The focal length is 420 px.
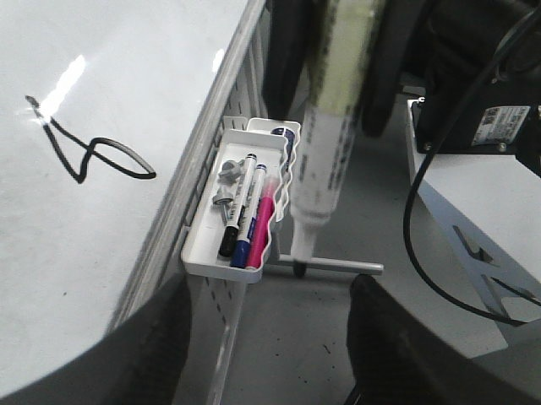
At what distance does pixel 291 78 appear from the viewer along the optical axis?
10.9 cm

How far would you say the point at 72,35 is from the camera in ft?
0.920

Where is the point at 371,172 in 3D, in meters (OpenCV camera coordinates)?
(0.345, -0.044, 1.431)

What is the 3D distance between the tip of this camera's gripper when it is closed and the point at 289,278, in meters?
1.101

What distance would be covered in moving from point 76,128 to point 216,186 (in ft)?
0.801

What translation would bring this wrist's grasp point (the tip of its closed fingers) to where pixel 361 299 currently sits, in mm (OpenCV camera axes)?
(23, -5, -14)

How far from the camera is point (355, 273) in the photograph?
1192 mm

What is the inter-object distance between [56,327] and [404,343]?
7.62 inches

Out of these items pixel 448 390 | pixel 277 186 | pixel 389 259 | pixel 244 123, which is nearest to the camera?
pixel 448 390

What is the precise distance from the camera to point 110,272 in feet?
0.801

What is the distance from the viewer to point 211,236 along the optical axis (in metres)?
0.457

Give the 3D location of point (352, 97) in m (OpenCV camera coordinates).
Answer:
(0.021, -0.023, 0.109)

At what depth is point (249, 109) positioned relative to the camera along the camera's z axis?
2.203 feet

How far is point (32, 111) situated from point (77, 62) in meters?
0.052

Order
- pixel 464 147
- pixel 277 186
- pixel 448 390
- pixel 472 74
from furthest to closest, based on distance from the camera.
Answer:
pixel 277 186
pixel 464 147
pixel 472 74
pixel 448 390

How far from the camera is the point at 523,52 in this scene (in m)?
0.333

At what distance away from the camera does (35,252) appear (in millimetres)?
218

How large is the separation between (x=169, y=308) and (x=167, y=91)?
266 millimetres

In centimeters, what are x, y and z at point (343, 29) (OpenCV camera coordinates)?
(1.8, -3.8, 10.2)

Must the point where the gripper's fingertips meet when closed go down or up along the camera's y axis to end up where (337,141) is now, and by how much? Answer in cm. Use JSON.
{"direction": "up", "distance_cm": 4.5}

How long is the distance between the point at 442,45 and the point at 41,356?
0.375 meters

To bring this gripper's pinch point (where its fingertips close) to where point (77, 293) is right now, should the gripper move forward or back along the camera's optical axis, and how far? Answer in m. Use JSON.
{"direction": "forward", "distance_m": 0.110}

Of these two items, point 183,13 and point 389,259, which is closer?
point 183,13

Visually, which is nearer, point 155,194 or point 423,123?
point 155,194

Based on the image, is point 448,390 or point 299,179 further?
point 299,179

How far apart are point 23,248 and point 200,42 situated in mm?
239

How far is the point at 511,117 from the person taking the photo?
1.300 ft
